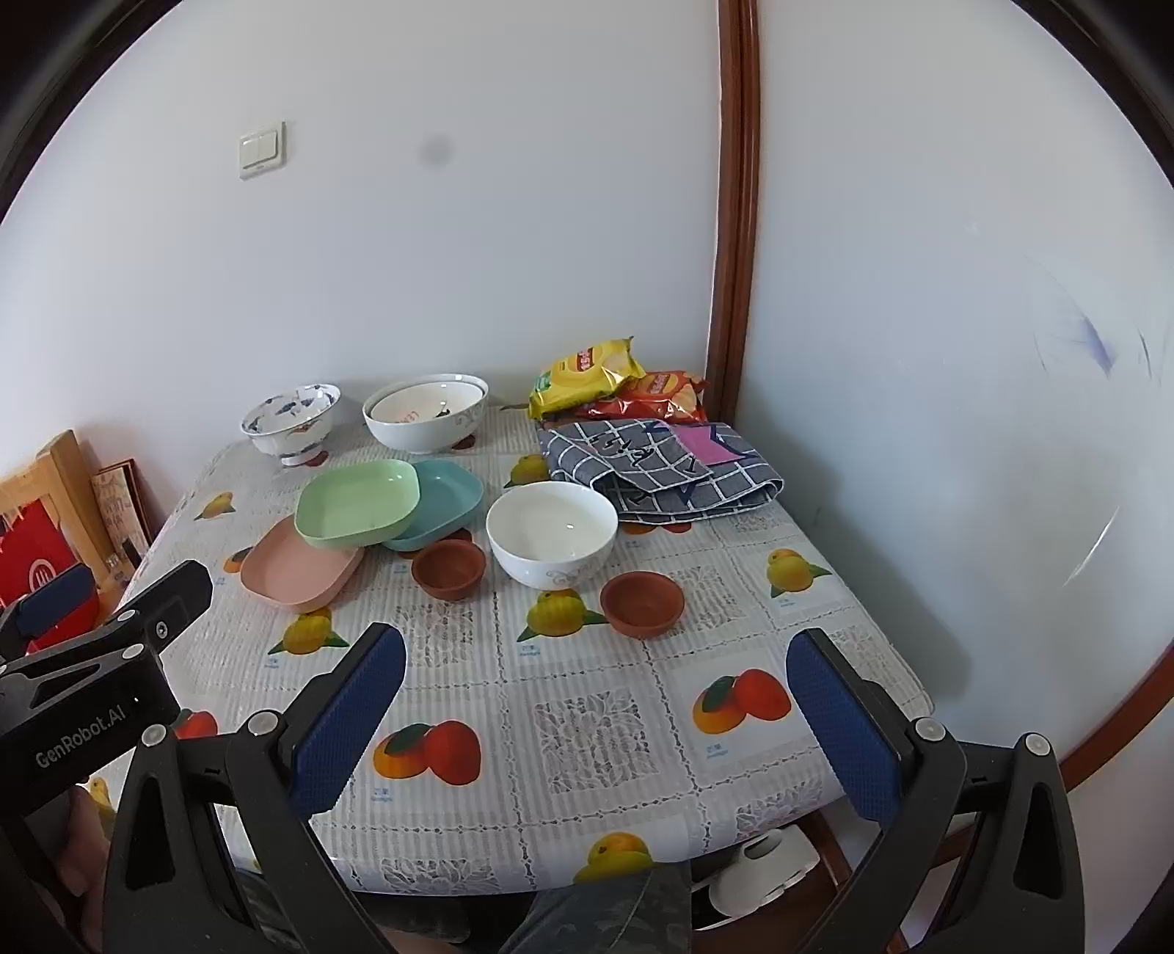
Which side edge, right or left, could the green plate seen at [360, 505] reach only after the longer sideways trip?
right
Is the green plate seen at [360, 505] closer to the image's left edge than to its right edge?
yes
